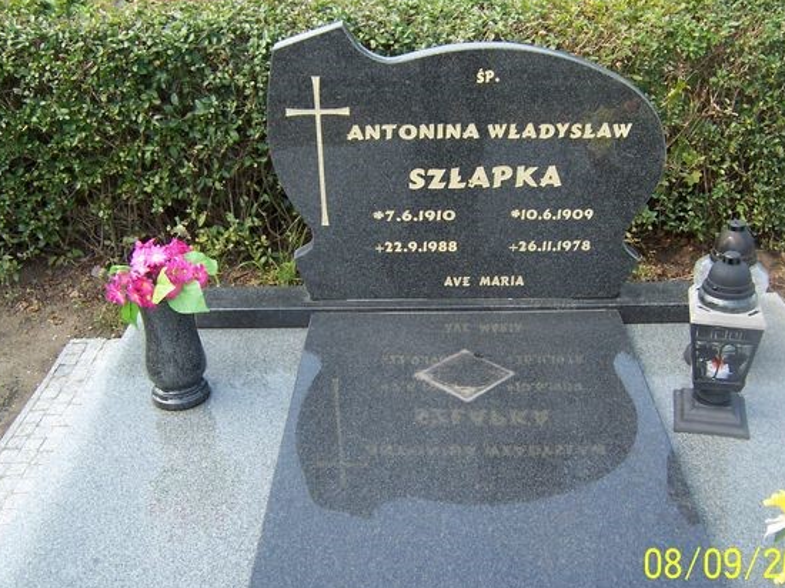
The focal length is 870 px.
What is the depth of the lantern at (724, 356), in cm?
178.7
